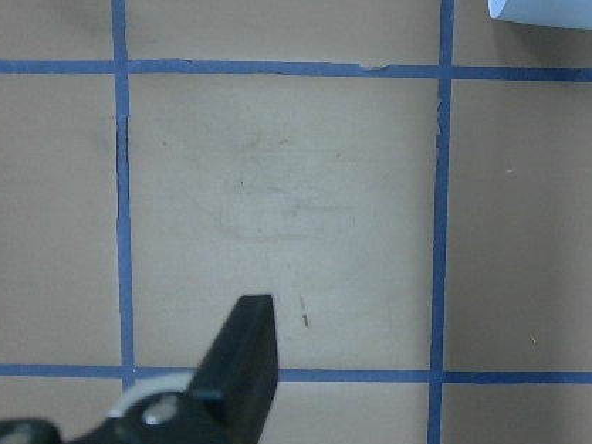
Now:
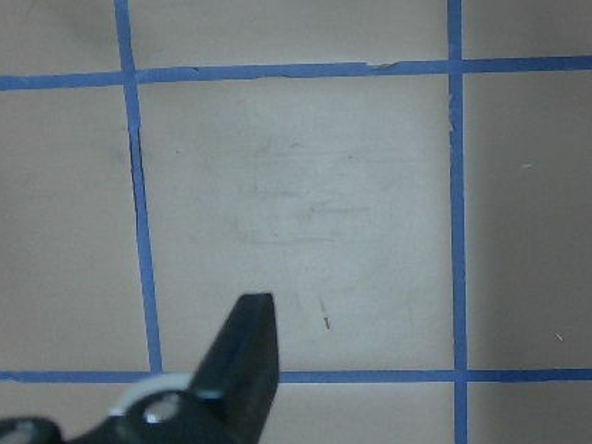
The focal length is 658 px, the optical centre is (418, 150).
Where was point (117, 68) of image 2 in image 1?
[108, 57]
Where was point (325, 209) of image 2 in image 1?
[311, 206]
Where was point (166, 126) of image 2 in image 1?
[155, 117]
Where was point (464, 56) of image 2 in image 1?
[454, 62]
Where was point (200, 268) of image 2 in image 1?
[181, 261]
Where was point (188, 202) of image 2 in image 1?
[172, 193]
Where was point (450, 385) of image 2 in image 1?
[426, 385]
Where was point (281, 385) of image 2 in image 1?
hidden
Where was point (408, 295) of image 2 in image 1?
[388, 294]
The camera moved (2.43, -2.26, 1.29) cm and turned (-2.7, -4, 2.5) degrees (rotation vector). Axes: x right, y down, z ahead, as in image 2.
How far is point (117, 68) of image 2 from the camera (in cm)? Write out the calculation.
In image 1: (108, 57)
Lens distortion: small
Without the rotation = (108, 57) rotated by (2.7, 4, -2.5) degrees = (156, 41)
Parallax in x = 156 − 117 = 39 px
Pixels from centre = 156 − 418 = -262 px
Depth = (focal length × move right − pixels from centre × move ahead) / parallax = (658 × 2.43 − (-262) × 1.29) / 39 = (1598.94 − (-337.98)) / 39 = 1936.92 / 39 = 49.7 cm
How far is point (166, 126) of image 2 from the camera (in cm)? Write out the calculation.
In image 1: (155, 117)
Lens distortion: small
Without the rotation = (155, 117) rotated by (2.7, 4, -2.5) degrees = (204, 97)
Parallax in x = 204 − 166 = 38 px
Pixels from centre = 204 − 418 = -214 px
Depth = (focal length × move right − pixels from centre × move ahead) / parallax = (658 × 2.43 − (-214) × 1.29) / 38 = (1598.94 − (-276.06)) / 38 = 1875 / 38 = 49.3 cm
